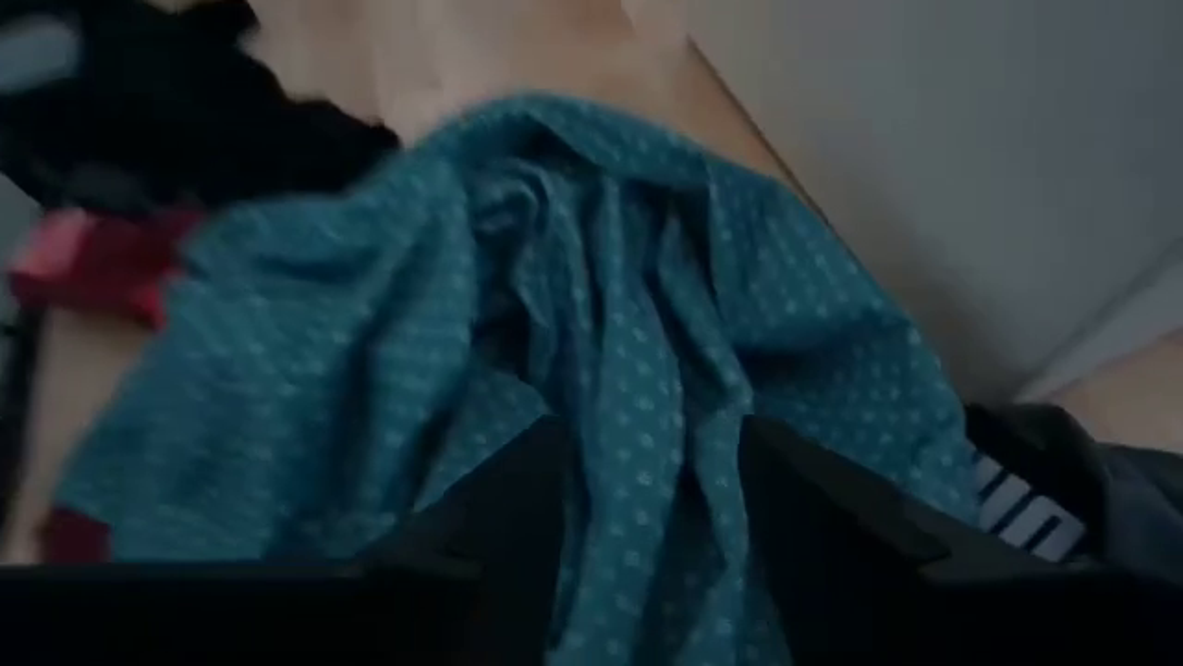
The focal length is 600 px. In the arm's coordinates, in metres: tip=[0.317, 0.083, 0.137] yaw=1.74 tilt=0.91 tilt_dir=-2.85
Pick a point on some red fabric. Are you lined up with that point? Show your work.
Red fabric: at (97, 259)
Where the gripper would land if it went straight down: (675, 530)
Gap right in the picture ≈ -0.301 m
Gap up in the picture ≈ 0.157 m
Picture right, in the arm's axes = (cos(yaw), sin(yaw)) = (cos(1.74), sin(1.74)) = (-0.168, 0.986)
Picture up, in the arm's axes = (-sin(yaw), cos(yaw)) = (-0.986, -0.168)
Move = gap right × picture right + gap up × picture up = -0.301 × (-0.168, 0.986) + 0.157 × (-0.986, -0.168) = (-0.104, -0.323) m
New position = tip + move = (0.317, 0.083) + (-0.104, -0.323) = (0.213, -0.240) m
Distance to move = √((-0.104)² + (-0.323)²) = 0.339 m
Lined up (within 0.02 m)? 0.339 ≥ 0.02, so no
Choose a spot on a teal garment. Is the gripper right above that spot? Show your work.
Teal garment: at (564, 269)
Where the gripper would land if it went straight down: (675, 530)
Gap right in the picture ≈ -0.032 m
Gap up in the picture ≈ 0.086 m
Picture right, in the arm's axes = (cos(yaw), sin(yaw)) = (cos(1.74), sin(1.74)) = (-0.168, 0.986)
Picture up, in the arm's axes = (-sin(yaw), cos(yaw)) = (-0.986, -0.168)
Move = gap right × picture right + gap up × picture up = -0.032 × (-0.168, 0.986) + 0.086 × (-0.986, -0.168) = (-0.079, -0.046) m
New position = tip + move = (0.317, 0.083) + (-0.079, -0.046) = (0.238, 0.037) m
Distance to move = √((-0.079)² + (-0.046)²) = 0.091 m
Lined up (within 0.02 m)? 0.091 ≥ 0.02, so no
